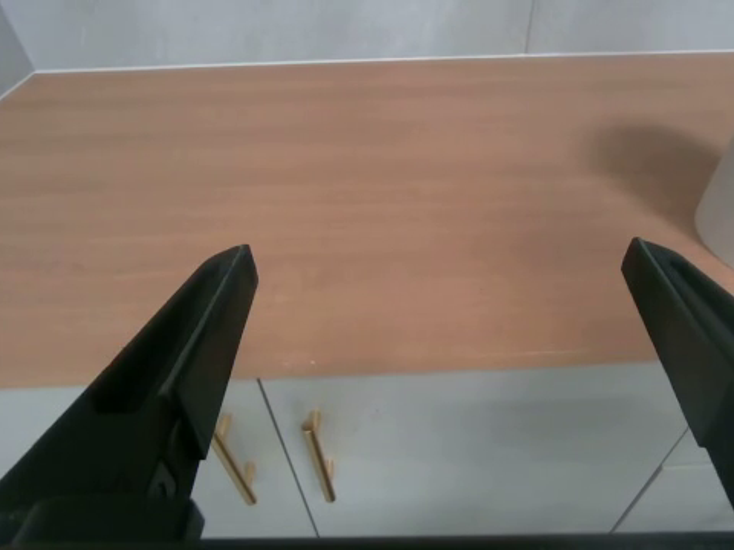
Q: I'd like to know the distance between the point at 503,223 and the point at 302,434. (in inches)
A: 10.8
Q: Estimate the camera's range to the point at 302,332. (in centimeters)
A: 39.4
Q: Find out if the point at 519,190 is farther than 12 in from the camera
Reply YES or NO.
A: YES
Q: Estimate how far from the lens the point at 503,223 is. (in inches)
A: 18.9
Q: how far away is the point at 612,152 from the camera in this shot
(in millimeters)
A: 571
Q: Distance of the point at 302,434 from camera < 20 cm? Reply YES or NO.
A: NO
